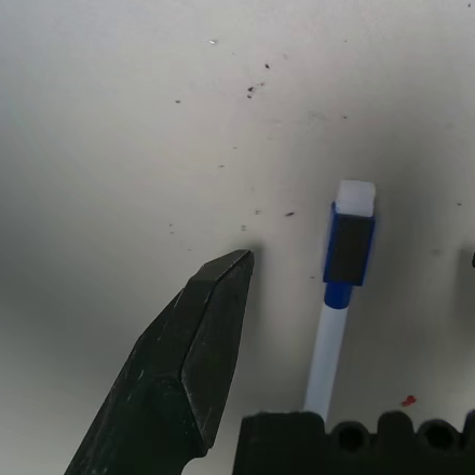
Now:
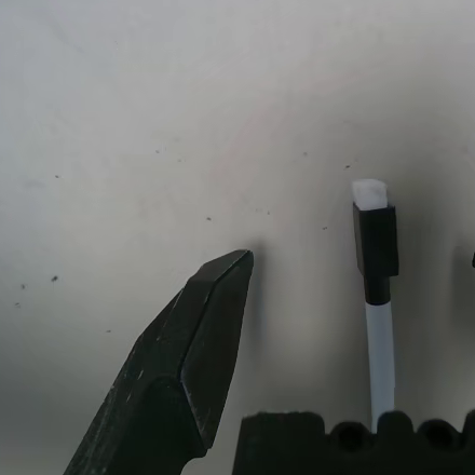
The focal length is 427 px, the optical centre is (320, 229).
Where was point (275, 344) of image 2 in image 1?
[468, 335]
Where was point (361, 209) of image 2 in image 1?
moved
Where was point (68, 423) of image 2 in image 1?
[244, 350]
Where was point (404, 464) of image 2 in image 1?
on the gripper
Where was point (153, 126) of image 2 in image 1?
out of view
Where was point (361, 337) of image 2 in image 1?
out of view
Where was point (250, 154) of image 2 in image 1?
out of view
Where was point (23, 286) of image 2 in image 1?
[275, 210]
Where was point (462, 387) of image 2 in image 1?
out of view
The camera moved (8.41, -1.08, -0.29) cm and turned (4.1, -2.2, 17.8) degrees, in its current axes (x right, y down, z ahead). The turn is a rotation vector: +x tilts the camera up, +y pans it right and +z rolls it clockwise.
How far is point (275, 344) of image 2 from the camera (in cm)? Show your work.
In image 1: (468, 335)
Lens distortion: small
Without the rotation = (468, 335) rotated by (-4.1, 2.2, -17.8) degrees = (520, 314)
Parallax in x = 520 - 275 = 245 px
Pixels from centre = 520 - 320 = 200 px
Depth = (focal length * move right - pixels from centre * move ahead) / parallax = (427 * 8.41 - 200 * (-0.29)) / 245 = (3591.07 - (-58)) / 245 = 3649.07 / 245 = 14.9 cm
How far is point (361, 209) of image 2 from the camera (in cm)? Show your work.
In image 1: it moved, so can't triangulate
Estimated depth ≈ 12.9 cm
